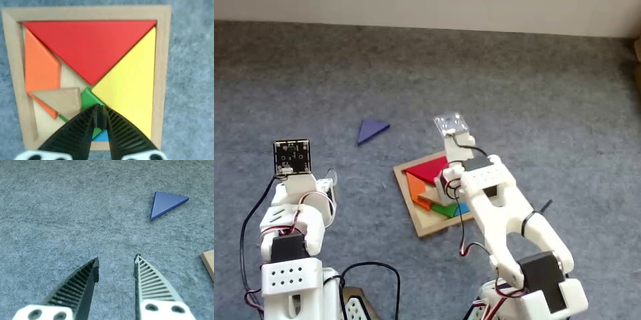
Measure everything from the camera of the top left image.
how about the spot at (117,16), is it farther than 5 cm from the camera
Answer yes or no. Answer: yes
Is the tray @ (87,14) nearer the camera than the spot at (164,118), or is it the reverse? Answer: the tray @ (87,14)
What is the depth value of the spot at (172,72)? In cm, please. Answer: 12.5 cm
